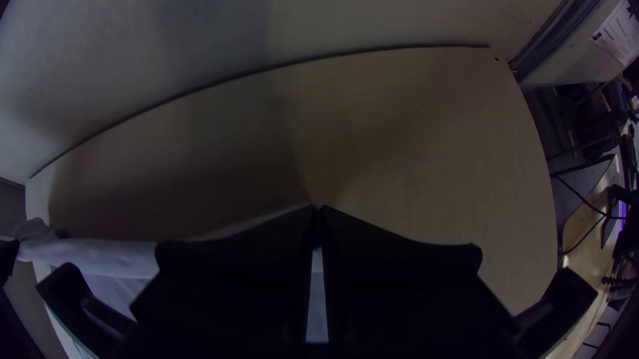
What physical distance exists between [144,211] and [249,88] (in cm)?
17.7

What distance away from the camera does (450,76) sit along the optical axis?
0.216 meters

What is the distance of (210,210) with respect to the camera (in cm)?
18.9

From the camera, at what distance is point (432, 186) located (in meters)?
0.188

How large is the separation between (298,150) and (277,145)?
0.064 ft

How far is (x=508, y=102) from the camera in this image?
0.675ft

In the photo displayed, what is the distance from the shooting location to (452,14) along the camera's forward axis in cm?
18.9

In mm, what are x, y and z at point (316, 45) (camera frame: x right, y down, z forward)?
(-2, -112, 223)

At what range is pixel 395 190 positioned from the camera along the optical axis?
0.188 metres

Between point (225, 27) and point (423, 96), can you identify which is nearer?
point (225, 27)

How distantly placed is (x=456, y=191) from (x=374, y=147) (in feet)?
0.298

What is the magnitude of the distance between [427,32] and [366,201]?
0.203 m

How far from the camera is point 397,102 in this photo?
8.24 inches

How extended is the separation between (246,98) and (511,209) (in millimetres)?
305

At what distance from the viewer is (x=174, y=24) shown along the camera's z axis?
0.486ft

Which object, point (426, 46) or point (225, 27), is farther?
point (426, 46)

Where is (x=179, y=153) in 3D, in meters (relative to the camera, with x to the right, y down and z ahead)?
(-0.143, 0.002, 0.205)

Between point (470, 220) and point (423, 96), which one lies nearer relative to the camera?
point (470, 220)

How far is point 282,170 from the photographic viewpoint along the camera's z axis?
197mm

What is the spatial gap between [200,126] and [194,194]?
0.069 meters

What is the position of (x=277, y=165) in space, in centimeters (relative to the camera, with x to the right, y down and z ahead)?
(-3.6, 1.2, 19.8)
